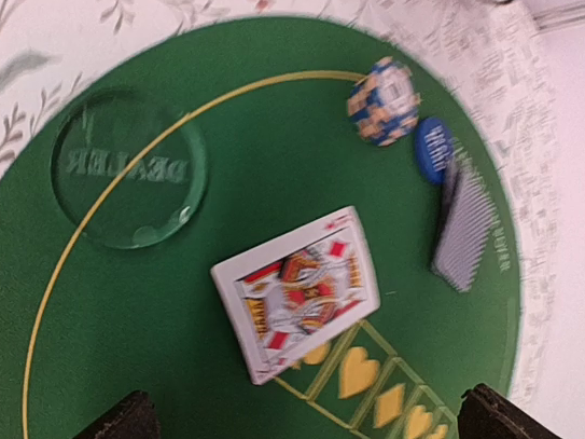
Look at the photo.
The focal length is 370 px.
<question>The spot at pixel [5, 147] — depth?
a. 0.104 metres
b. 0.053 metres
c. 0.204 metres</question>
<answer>a.</answer>
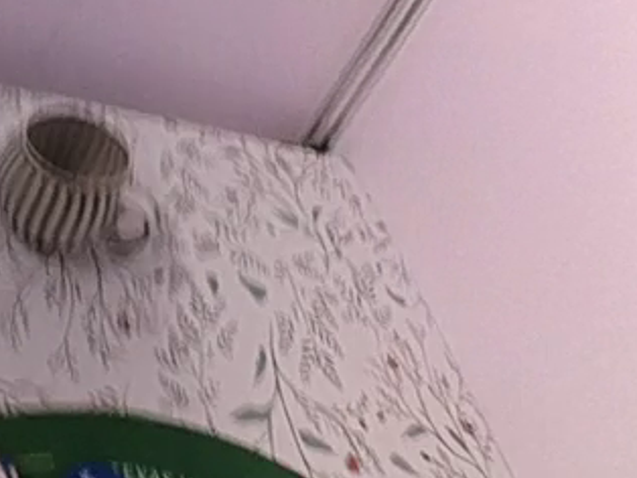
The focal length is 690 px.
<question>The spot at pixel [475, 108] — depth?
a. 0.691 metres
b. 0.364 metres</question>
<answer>a.</answer>
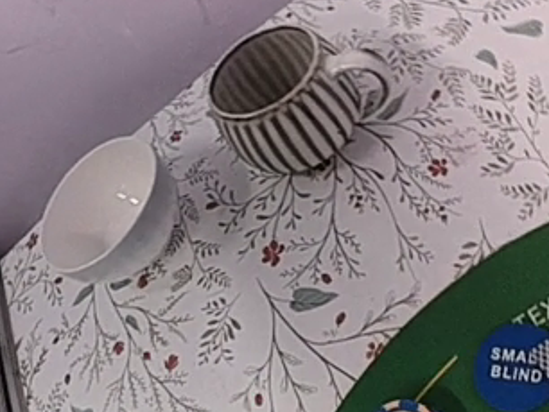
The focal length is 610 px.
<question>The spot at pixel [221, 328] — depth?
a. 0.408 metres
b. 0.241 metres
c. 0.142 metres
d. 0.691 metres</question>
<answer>a.</answer>
